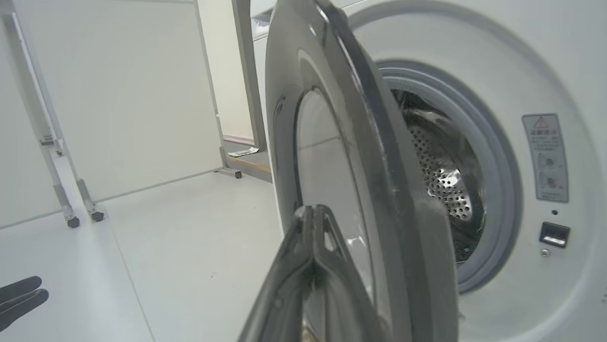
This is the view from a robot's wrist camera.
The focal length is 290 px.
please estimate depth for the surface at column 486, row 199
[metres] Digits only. 0.308
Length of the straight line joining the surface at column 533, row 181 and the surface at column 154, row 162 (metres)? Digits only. 1.901
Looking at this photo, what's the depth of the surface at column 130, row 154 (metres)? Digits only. 1.717
